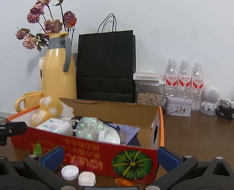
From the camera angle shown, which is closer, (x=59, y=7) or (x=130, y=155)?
(x=130, y=155)

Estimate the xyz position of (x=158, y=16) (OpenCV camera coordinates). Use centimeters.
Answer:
(19.8, -38.4, 60.2)

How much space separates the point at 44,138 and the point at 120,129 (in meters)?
0.160

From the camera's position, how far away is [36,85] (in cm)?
83.3

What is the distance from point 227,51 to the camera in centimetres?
54.4

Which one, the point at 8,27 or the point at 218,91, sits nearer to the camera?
the point at 218,91

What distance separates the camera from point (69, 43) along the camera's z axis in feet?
1.508

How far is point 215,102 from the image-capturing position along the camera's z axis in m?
0.565

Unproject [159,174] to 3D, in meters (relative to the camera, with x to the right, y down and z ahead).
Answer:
(0.077, 0.135, 0.216)

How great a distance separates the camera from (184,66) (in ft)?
1.970

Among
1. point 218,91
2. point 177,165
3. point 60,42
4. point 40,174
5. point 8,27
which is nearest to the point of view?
point 40,174

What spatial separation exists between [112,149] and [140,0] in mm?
702

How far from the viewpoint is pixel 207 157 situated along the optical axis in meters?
0.250

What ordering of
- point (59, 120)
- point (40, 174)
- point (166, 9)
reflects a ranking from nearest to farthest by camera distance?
point (40, 174) → point (59, 120) → point (166, 9)

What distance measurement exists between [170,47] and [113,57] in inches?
10.79

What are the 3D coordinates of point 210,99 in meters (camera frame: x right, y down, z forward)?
(0.424, 0.006, 0.555)

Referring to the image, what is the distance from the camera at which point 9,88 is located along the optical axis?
0.907 m

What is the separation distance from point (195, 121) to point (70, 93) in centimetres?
48.6

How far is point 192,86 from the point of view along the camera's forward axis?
1.897 feet

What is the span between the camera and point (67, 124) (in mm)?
287

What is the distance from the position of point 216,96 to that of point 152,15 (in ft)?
1.556

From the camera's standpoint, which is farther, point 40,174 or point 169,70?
point 169,70

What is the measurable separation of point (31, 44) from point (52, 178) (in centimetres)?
65.2
